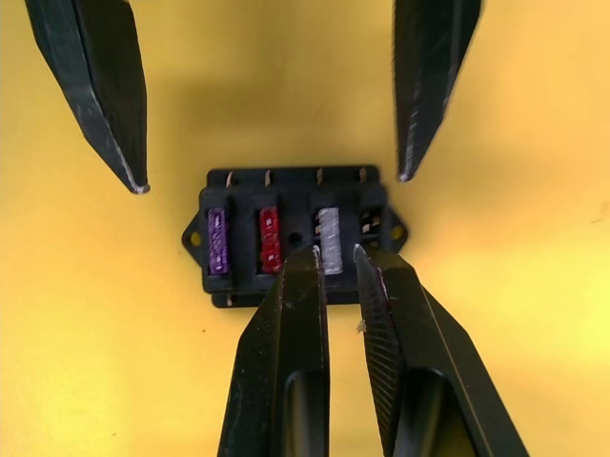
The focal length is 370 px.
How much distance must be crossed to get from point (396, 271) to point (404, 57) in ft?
0.185

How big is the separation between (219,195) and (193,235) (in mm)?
23

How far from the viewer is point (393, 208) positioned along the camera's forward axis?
143 mm

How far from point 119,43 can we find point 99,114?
21 millimetres

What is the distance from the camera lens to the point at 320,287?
0.073m

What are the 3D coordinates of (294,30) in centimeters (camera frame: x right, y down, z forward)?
(-0.5, -7.8, 15.0)

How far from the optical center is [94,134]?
91 mm

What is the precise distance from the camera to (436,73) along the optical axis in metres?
0.089

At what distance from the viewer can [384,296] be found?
70 mm

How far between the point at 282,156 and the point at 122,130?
68 millimetres

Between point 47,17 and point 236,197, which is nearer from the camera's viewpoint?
point 47,17

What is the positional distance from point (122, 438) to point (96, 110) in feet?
0.409

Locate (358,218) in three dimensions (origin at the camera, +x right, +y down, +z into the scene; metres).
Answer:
(0.019, -0.002, 0.137)

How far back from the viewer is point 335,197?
13.7 centimetres

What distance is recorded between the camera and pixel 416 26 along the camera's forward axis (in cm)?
8.8

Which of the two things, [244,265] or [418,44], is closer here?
[418,44]

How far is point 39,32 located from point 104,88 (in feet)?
0.052

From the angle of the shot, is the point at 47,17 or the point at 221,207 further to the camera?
the point at 221,207

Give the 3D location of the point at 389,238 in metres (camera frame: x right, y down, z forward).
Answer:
(0.031, 0.005, 0.139)

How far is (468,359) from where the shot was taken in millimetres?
62

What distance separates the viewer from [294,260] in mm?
85
